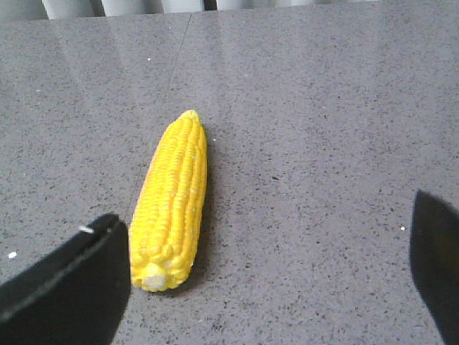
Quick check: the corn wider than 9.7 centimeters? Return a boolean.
False

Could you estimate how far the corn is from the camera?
28.7 centimeters

